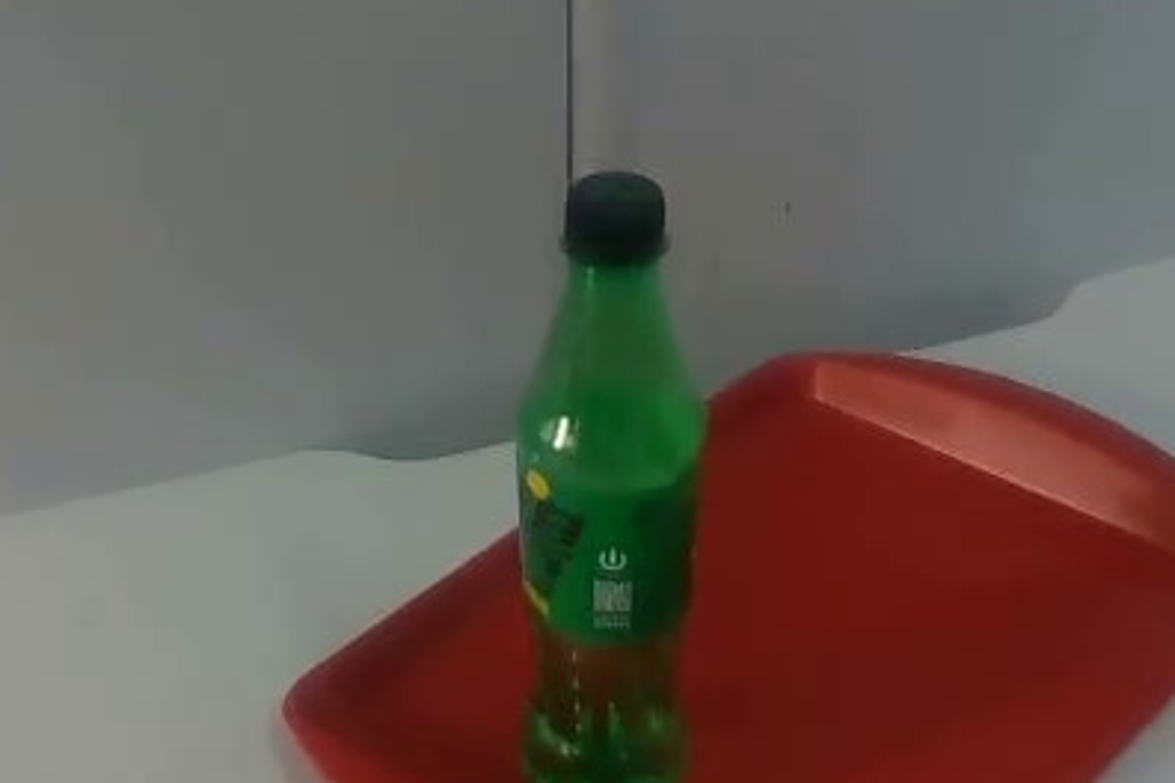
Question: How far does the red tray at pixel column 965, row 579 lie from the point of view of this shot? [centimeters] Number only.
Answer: 76.4

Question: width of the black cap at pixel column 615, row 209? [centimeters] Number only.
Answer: 2.8

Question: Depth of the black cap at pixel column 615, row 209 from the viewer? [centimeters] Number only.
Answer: 51.5

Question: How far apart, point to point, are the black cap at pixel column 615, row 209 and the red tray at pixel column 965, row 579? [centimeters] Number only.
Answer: 31.3

